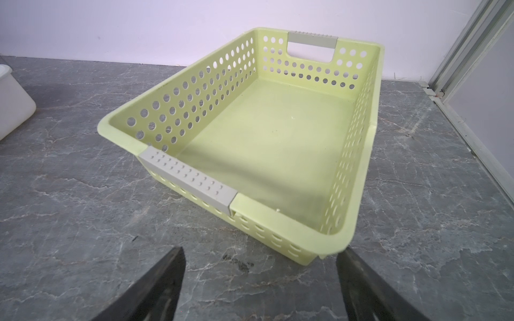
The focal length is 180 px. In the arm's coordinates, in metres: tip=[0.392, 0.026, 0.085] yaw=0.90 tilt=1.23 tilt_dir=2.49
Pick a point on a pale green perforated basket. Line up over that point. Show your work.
Pale green perforated basket: pixel (195, 97)
Where the gripper would land: (262, 286)
Gap right in the image ≈ -0.082 m
Gap up in the image ≈ 0.185 m
Image right, in the arm's axes = (cos(yaw), sin(yaw)) = (cos(0.90), sin(0.90)) = (0.622, 0.783)
Image up, in the arm's axes = (-sin(yaw), cos(yaw)) = (-0.783, 0.622)
Move = gap right × image right + gap up × image up = -0.082 × (0.622, 0.783) + 0.185 × (-0.783, 0.622) = (-0.196, 0.051) m
New position = tip + move = (0.392, 0.026) + (-0.196, 0.051) = (0.196, 0.077) m
Length of the move = √((-0.196)² + 0.051²) = 0.203 m
Lined up to begin with (within 0.02 m)? 0.203 ≥ 0.02, so no
